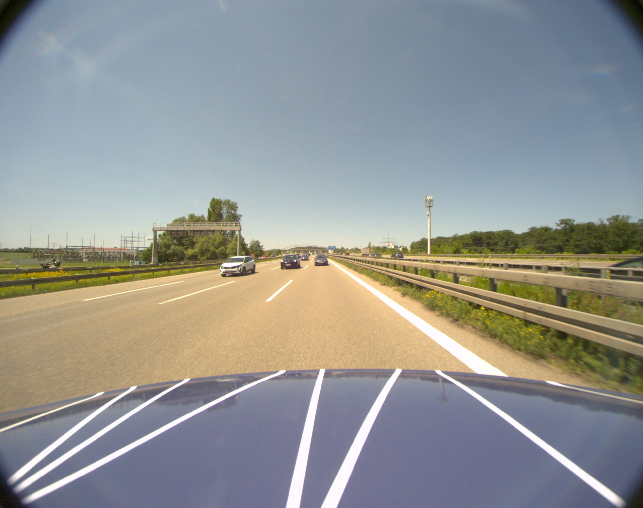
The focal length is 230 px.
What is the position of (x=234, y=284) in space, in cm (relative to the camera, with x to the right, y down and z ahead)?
(-525, 169, 1346)

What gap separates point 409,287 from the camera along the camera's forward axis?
9563mm

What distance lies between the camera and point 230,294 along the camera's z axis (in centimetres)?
1010

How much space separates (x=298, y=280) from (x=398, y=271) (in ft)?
21.1

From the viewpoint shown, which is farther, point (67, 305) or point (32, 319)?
point (67, 305)

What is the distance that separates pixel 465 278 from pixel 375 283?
21.7 ft

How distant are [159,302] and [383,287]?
364 inches

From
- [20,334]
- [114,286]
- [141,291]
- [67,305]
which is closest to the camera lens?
[20,334]

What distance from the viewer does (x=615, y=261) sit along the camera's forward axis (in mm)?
20622

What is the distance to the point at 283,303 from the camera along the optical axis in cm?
776

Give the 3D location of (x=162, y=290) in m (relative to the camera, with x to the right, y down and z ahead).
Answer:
(-8.52, 1.82, 12.03)

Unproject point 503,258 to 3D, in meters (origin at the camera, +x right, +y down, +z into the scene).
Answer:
(26.74, 0.25, 33.43)

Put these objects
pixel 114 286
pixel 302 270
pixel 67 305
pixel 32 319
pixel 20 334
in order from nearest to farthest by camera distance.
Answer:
pixel 20 334, pixel 32 319, pixel 67 305, pixel 114 286, pixel 302 270

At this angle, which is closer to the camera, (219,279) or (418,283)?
(418,283)

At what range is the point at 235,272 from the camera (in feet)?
58.6

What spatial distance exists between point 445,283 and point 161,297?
12.0 meters

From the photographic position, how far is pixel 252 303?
795 cm

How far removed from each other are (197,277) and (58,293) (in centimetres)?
811

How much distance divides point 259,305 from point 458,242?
55852 mm

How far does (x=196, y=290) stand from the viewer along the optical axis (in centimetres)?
1191

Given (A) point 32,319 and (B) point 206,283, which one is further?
(B) point 206,283

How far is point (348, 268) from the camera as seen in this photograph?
22.6 metres

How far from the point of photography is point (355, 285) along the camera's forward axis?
11.3m
